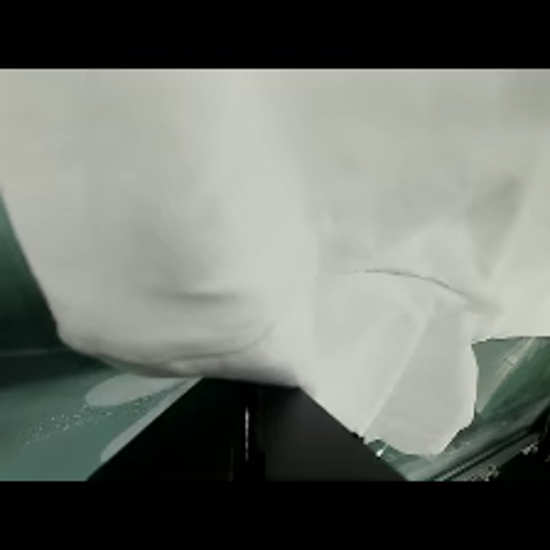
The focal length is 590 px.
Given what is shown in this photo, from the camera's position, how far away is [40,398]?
0.442 ft

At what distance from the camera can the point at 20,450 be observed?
14.2 cm

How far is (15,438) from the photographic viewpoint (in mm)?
138

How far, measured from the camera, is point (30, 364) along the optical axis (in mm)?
127

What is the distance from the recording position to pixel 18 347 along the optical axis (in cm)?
12.2

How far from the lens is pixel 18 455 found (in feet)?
0.467
